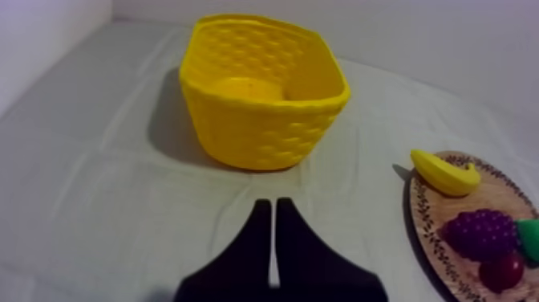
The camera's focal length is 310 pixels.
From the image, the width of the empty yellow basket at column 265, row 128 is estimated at 0.175 m.
